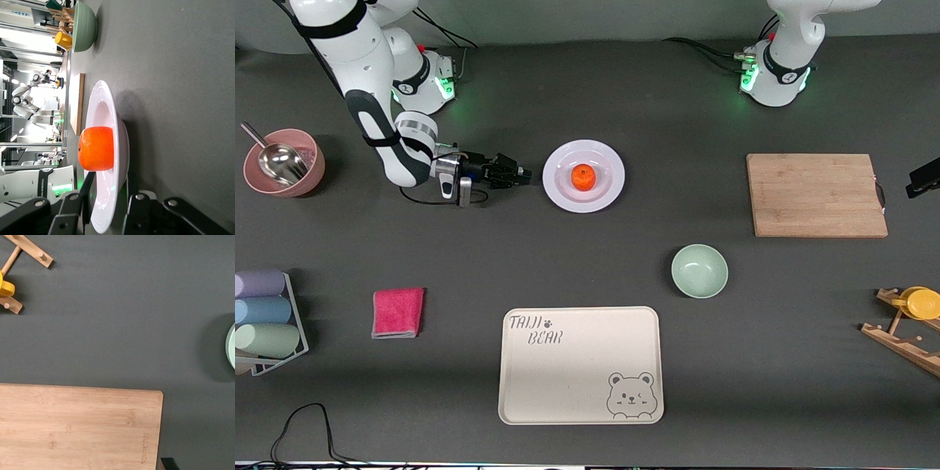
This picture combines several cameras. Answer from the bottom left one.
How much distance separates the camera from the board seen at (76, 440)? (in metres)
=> 0.569 metres
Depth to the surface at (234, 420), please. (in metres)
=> 0.602 metres
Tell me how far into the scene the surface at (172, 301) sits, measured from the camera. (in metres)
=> 0.559 metres
